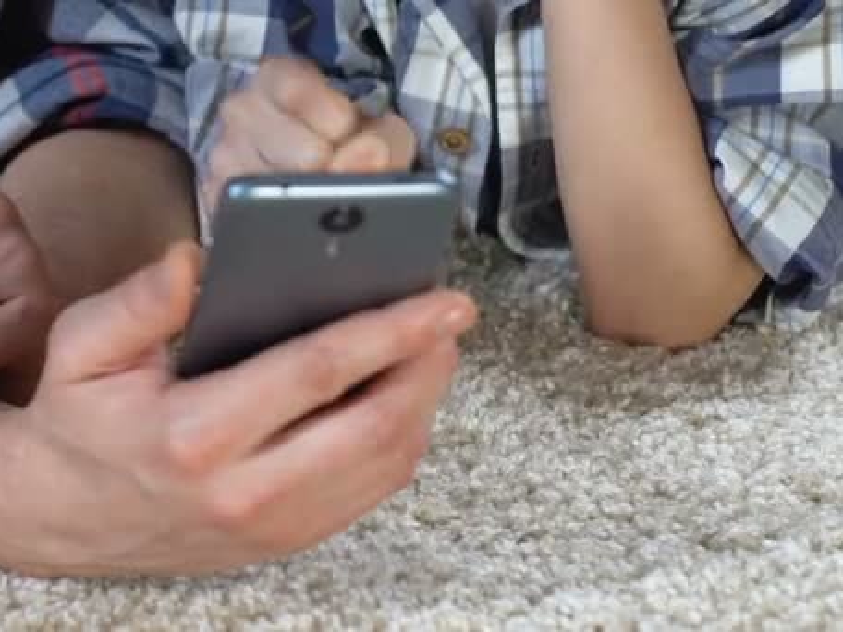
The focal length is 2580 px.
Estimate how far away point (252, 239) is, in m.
0.753
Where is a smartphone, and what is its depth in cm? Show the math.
Location: (315, 255)
Opposite edges: (182, 344), (455, 193)
Size in pixels = sqrt((455 - 182)^2 + (344 - 193)^2) = 312 px
True size: about 9.3 cm
Distance = focal length * true size / size in pixels = 2580 * 9.3 / 312 = 76.9 cm
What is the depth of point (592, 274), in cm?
108.3
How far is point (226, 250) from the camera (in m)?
0.756
